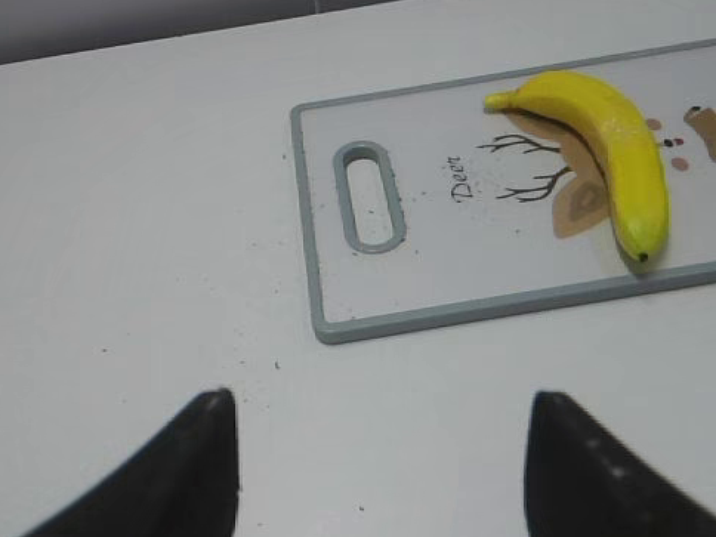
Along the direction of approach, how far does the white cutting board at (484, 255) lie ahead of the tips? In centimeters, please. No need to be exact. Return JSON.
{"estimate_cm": 31}
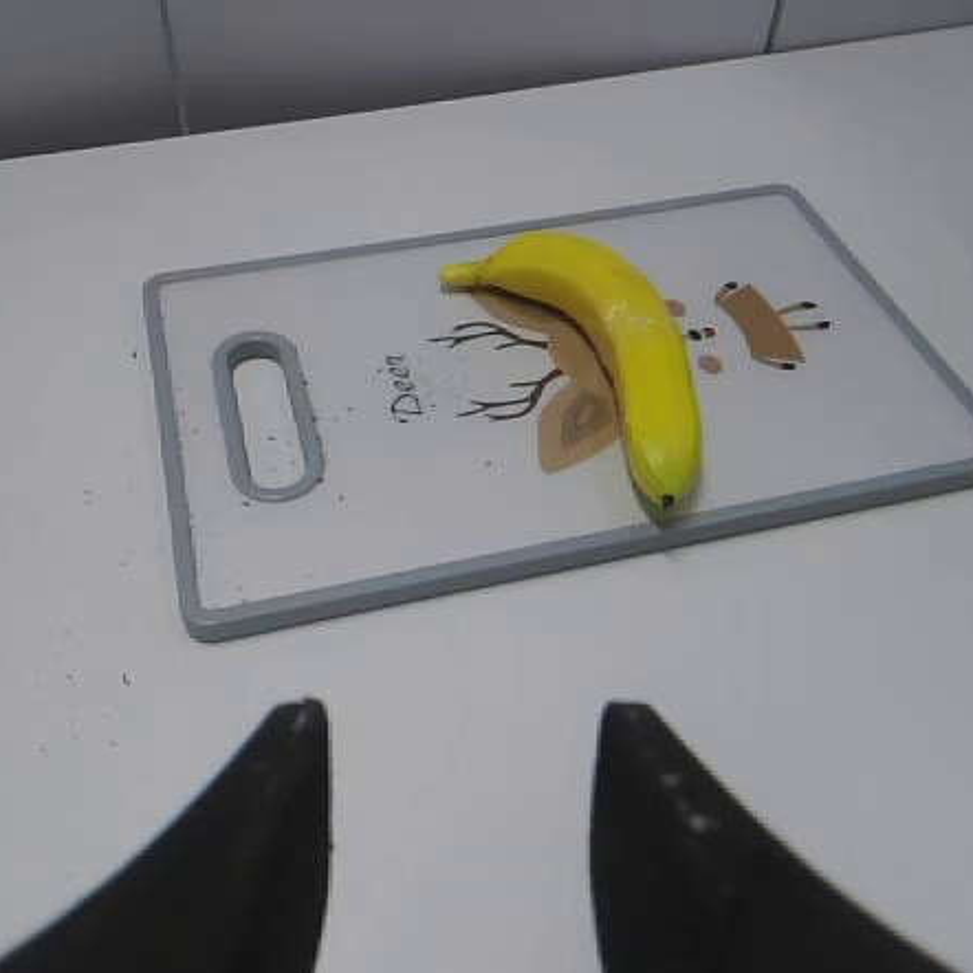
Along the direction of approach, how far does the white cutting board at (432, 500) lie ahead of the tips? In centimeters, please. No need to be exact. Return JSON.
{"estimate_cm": 31}
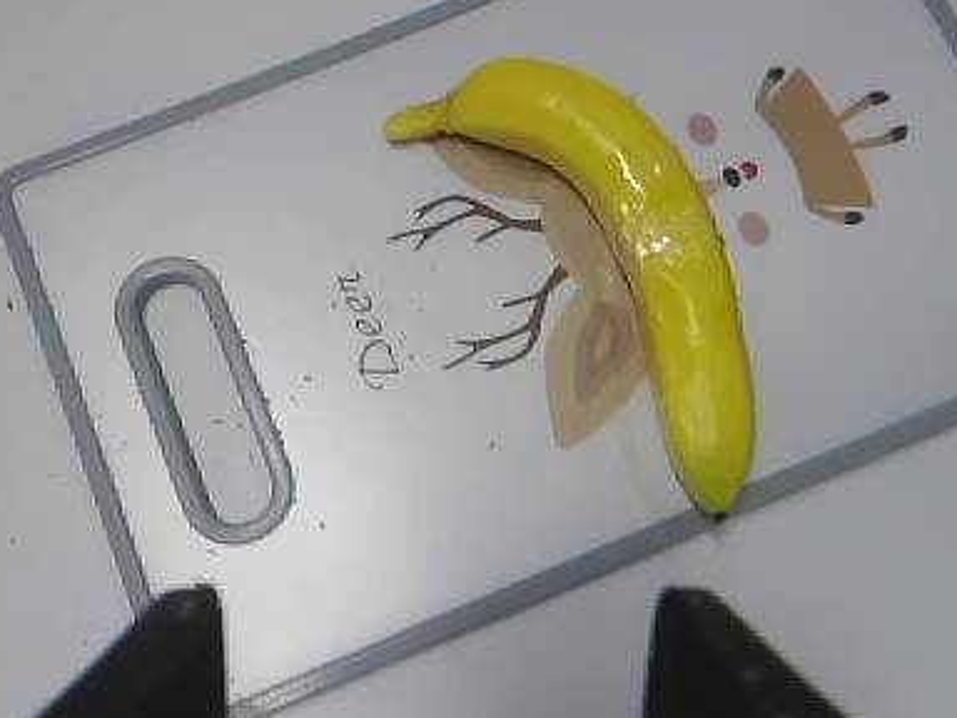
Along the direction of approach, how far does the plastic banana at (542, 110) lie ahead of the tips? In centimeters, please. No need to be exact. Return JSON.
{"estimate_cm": 32}
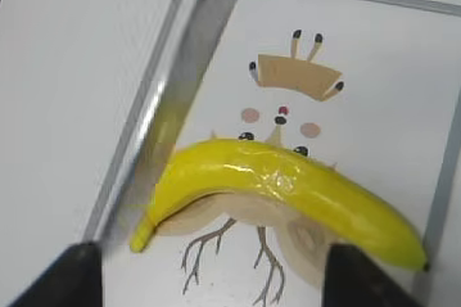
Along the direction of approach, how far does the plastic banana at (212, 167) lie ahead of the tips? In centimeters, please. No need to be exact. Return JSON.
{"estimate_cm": 25}
